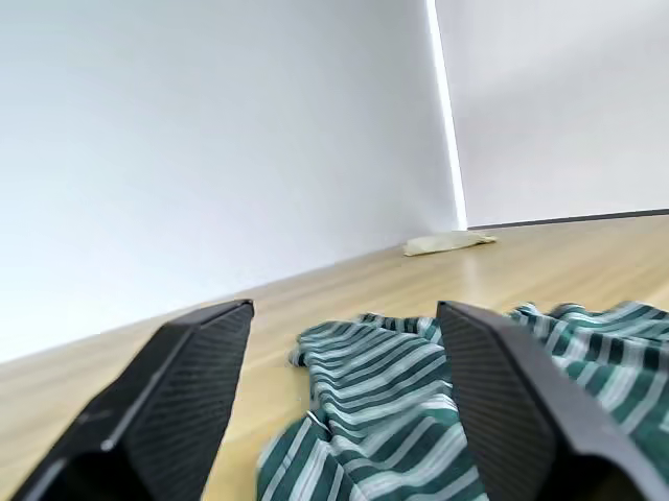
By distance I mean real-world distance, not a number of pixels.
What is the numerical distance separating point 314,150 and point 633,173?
76.5 centimetres

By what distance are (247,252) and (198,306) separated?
15.8 cm

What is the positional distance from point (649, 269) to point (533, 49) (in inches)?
29.29

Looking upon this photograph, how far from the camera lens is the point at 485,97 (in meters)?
0.945

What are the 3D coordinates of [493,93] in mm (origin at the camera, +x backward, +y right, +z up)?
(-925, 450, 513)

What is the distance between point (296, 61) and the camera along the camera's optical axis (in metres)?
0.746

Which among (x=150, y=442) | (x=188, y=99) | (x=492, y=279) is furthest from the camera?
(x=188, y=99)

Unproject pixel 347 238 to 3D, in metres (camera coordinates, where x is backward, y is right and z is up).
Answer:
(-0.872, 0.022, 0.084)

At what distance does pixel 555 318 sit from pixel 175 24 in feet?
2.585

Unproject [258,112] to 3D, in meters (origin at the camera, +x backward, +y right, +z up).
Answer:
(-0.710, -0.181, 0.352)

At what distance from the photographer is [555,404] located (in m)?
0.052

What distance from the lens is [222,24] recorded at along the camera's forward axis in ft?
2.132

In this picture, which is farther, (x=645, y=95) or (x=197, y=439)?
(x=645, y=95)

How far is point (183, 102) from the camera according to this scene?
62.7 cm

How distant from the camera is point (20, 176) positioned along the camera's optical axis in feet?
1.660

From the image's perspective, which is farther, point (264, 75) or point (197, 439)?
point (264, 75)

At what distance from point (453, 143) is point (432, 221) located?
271mm

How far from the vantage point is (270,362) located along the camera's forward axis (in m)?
0.351

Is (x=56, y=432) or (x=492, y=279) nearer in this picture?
(x=56, y=432)

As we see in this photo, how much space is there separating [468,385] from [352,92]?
0.909m

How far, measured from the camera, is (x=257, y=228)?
0.737 metres

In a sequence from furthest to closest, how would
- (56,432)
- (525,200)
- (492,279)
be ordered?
(525,200)
(492,279)
(56,432)

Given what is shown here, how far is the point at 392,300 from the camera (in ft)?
1.571
